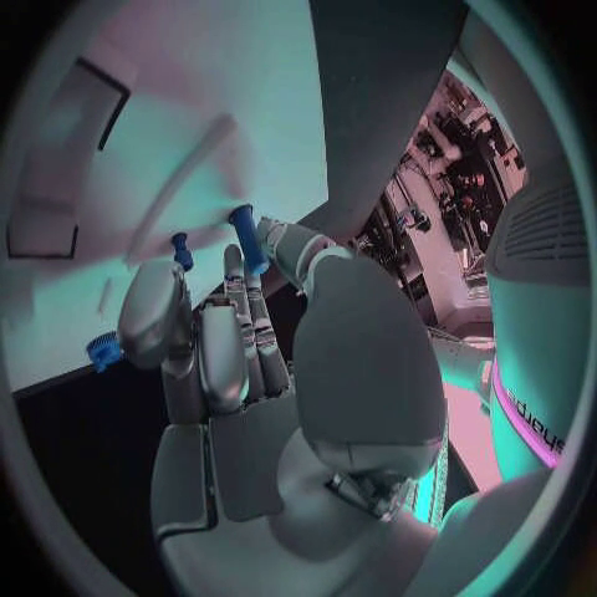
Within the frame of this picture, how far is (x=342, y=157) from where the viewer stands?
0.14 metres

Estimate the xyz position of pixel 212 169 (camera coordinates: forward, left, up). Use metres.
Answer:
(0.078, 0.046, 0.058)

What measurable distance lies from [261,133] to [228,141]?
20 millimetres

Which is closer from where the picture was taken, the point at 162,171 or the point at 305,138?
the point at 162,171

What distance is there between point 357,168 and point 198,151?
0.18 m

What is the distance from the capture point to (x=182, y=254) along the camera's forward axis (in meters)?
0.10

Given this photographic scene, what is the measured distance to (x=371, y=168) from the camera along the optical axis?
189 mm

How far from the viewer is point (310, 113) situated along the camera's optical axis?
8.1cm

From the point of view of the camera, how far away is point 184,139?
0.06m

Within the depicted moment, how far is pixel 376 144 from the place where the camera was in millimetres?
143

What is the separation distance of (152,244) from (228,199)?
0.194ft

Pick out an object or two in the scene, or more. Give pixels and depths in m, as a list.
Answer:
- short blue peg (248,235): 0.116 m

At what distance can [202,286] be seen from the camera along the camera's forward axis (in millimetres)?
204

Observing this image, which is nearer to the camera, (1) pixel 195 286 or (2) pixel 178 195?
(2) pixel 178 195

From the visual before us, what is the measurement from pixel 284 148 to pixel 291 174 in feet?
0.10

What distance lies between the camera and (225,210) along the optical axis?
11.2 cm

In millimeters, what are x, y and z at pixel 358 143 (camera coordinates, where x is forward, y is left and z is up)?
(131, -64, 122)

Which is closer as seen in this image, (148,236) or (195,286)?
(148,236)
